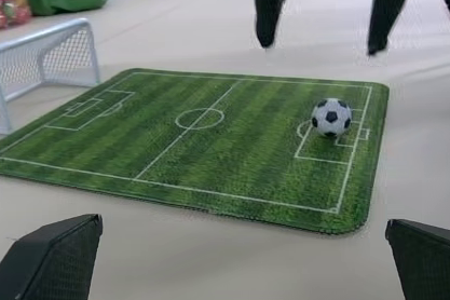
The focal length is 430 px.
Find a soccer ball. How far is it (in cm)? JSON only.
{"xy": [330, 118], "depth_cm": 25.2}
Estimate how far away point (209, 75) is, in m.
0.380
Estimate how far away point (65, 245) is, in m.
0.081
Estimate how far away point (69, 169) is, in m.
0.245
